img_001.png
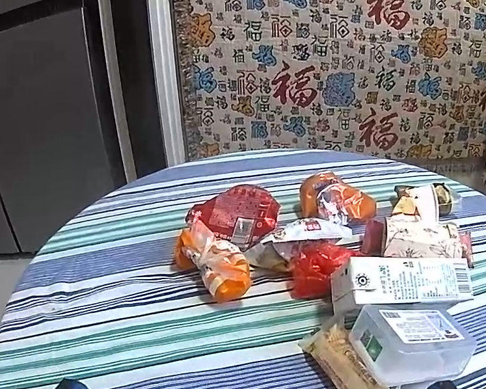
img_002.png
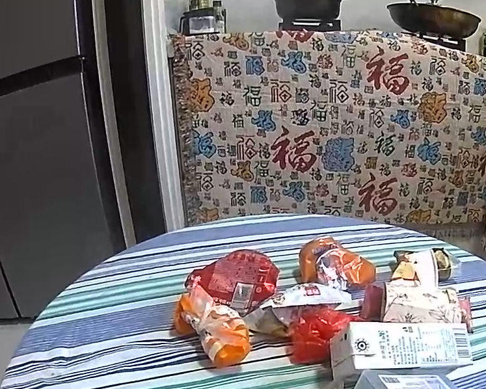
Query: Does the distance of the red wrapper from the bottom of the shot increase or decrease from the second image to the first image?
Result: increase
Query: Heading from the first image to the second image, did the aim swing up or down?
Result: up
